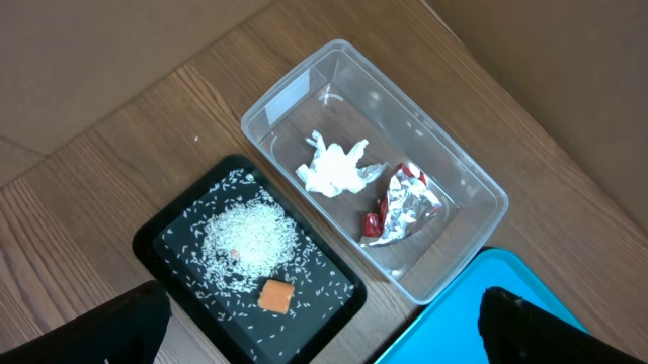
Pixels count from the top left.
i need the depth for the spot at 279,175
486 mm
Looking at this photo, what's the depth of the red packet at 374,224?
444 mm
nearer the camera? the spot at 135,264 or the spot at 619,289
the spot at 135,264
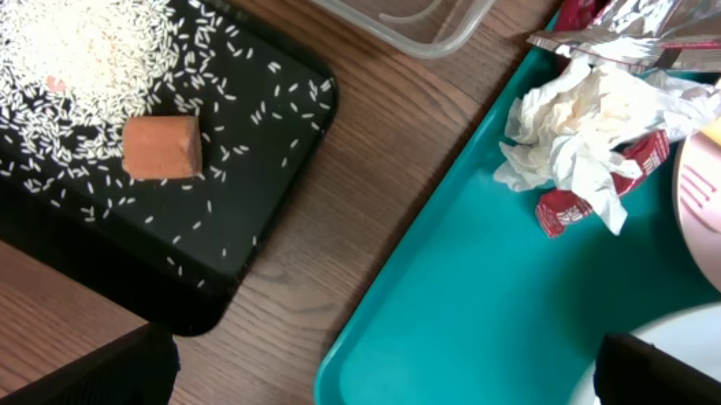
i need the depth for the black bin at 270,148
284 mm
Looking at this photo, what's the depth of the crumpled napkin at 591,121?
202 mm
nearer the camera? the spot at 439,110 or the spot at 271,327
the spot at 439,110
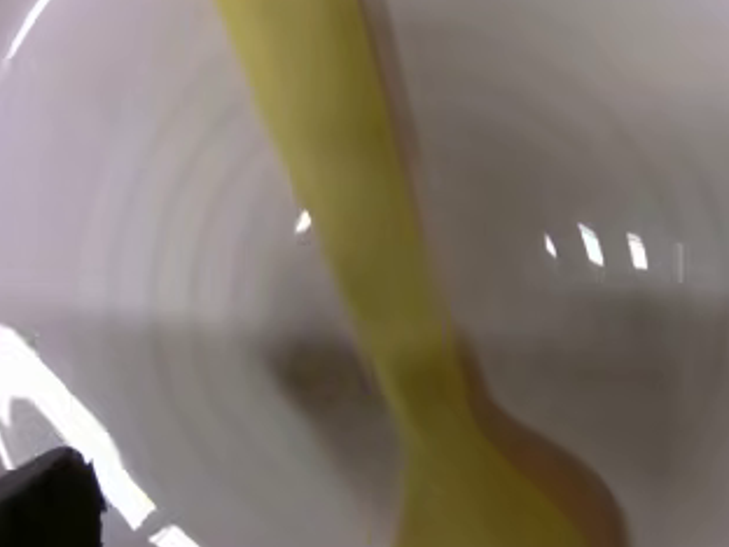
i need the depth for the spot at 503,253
126 mm
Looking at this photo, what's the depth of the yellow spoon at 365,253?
128 mm
